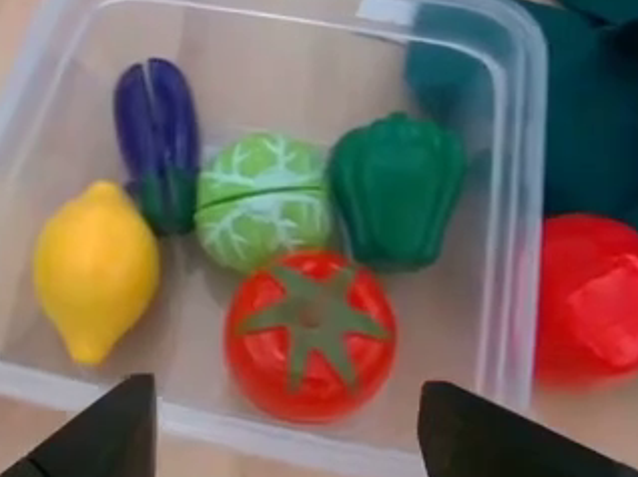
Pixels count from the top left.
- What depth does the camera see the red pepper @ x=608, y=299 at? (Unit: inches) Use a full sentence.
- The red pepper @ x=608, y=299 has a depth from the camera of 8 inches.
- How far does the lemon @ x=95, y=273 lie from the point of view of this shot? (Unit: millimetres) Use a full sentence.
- In camera coordinates, the lemon @ x=95, y=273 has a depth of 214 millimetres.
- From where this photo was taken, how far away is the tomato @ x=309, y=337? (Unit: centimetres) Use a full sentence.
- The tomato @ x=309, y=337 has a depth from the camera of 19 centimetres.
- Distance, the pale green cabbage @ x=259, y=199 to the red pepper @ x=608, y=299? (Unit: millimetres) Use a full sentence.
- In the real scene, the pale green cabbage @ x=259, y=199 and the red pepper @ x=608, y=299 are separated by 111 millimetres, point to point.
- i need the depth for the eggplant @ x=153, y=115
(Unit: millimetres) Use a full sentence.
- The camera sees the eggplant @ x=153, y=115 at a depth of 241 millimetres.
